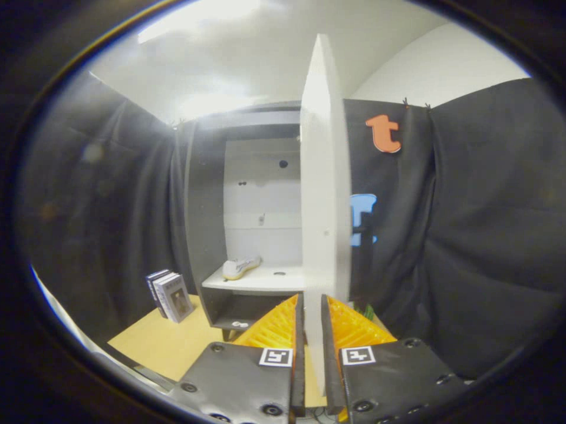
point (257,198) further from lens than the cabinet at (207,235)
yes
Which object has the greater depth, point (471,179) or point (183,242)?
point (183,242)
Depth comparison between point (157,216) and the pale shoe at (241,267): which is farther?
point (157,216)
whats closer to the camera point (294,277) or point (278,181)
point (294,277)
What's the length of the vector from the cabinet at (207,235) to point (183,242) in metres?
0.508m
